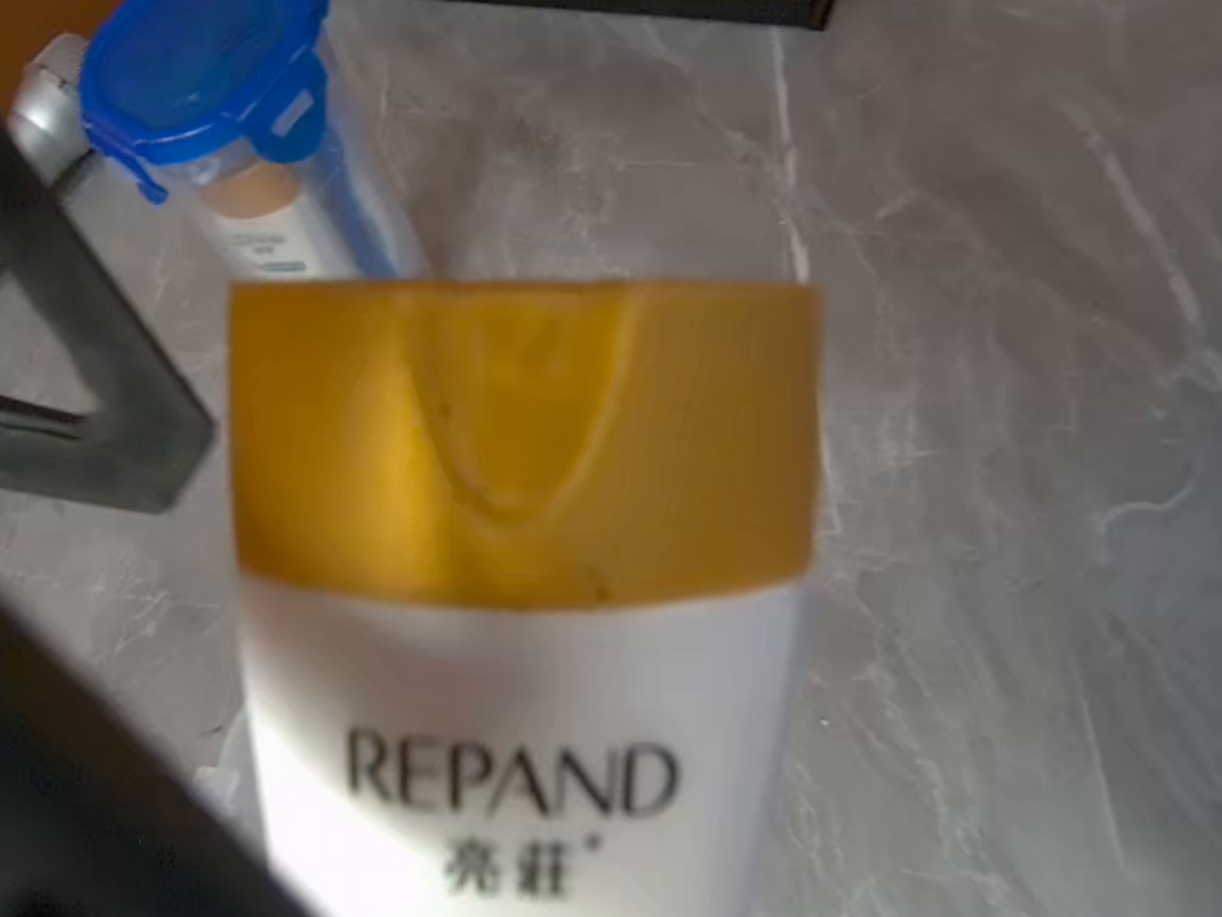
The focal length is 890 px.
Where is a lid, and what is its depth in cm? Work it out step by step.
Location: (207, 71)
Endpoints: (82, 102), (321, 31)
Apparent size = √((321 - 82)² + (102 - 31)²) = 249 px
Actual size ≈ 8.4 cm
Depth = focal length × actual size / apparent size = 890 × 8.4 / 249 = 30.0 cm
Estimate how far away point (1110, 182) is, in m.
0.340
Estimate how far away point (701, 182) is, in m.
0.393
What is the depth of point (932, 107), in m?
0.374
